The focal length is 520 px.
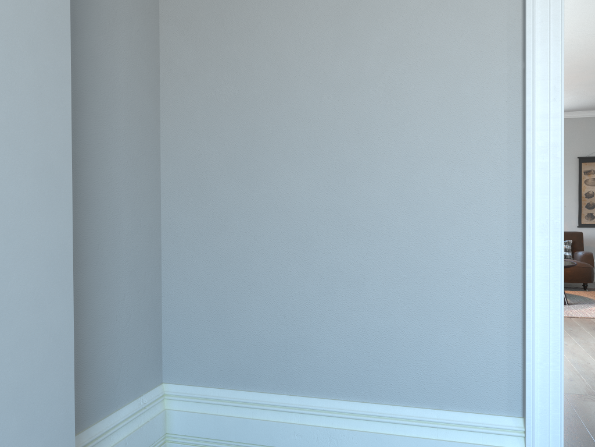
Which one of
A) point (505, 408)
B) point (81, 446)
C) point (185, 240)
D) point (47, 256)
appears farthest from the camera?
point (185, 240)

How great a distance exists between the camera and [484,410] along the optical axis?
1974 mm

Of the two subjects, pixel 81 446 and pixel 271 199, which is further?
pixel 271 199

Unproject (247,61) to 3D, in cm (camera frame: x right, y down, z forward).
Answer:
(-22, -68, 222)

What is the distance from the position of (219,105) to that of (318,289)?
91cm

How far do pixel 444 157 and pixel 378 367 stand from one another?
0.88m

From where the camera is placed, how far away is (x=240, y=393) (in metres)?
2.24

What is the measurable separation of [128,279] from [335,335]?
881mm

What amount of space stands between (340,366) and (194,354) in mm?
662

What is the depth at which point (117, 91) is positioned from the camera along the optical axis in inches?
80.1

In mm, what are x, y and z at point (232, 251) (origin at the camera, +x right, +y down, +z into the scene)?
(-283, 135, 2253)

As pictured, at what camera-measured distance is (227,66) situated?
225 centimetres

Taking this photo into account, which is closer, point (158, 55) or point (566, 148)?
point (158, 55)

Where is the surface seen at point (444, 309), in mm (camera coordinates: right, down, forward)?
(575, 347, 2010)

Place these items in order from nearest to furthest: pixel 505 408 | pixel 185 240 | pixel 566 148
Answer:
pixel 505 408 → pixel 185 240 → pixel 566 148

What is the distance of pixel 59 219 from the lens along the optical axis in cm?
134

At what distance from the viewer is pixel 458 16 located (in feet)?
6.50

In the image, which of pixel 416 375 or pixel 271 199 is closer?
pixel 416 375

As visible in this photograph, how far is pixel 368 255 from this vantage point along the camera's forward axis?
6.85 ft

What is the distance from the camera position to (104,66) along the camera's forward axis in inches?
77.3

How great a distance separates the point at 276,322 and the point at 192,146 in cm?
86

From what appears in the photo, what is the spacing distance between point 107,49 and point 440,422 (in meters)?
1.93

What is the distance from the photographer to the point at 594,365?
148 inches
